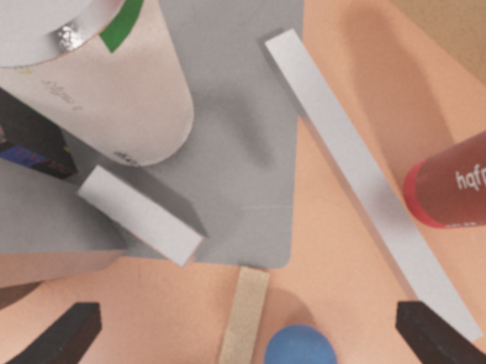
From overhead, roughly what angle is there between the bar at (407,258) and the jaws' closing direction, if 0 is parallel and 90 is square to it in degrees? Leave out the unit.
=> 62
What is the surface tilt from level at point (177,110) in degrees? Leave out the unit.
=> 90
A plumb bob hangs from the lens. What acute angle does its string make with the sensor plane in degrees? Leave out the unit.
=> 79
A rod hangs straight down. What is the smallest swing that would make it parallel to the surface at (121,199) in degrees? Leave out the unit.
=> 90
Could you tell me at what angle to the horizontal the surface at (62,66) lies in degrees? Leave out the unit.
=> 90
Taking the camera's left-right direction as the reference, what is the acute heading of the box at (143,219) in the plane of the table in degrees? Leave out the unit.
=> 34
